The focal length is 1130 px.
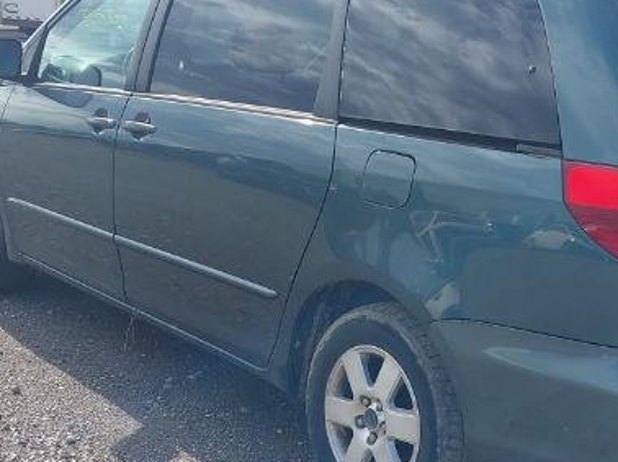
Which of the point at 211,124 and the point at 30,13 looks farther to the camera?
the point at 30,13

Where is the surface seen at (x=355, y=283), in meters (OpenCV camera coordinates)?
(0.16, 0.18, 3.82)

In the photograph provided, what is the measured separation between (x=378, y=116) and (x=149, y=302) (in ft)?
5.24

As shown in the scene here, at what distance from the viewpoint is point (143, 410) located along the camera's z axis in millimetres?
4869

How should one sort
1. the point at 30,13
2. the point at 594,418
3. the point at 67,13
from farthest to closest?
the point at 30,13
the point at 67,13
the point at 594,418

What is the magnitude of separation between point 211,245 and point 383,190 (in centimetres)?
101

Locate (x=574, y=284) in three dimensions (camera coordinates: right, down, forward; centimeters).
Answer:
(73, 15, 306)

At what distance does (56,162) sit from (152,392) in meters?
1.18

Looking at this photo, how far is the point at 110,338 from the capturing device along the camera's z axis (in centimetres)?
578

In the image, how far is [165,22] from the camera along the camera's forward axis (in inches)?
192

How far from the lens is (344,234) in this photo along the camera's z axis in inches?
148

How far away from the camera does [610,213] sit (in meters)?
3.01

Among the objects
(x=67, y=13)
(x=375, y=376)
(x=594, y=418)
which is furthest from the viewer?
(x=67, y=13)

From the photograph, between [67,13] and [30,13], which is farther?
[30,13]

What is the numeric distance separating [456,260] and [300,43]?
3.97ft

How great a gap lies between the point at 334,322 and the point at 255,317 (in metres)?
0.45

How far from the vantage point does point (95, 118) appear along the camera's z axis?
5106 millimetres

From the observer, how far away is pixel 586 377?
3.03m

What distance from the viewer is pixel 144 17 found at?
16.5 ft

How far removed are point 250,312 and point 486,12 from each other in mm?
1459

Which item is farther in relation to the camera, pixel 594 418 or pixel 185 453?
pixel 185 453

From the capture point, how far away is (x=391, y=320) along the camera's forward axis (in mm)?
3602

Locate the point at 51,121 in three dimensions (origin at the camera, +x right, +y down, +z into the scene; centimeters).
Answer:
(-118, -50, 545)
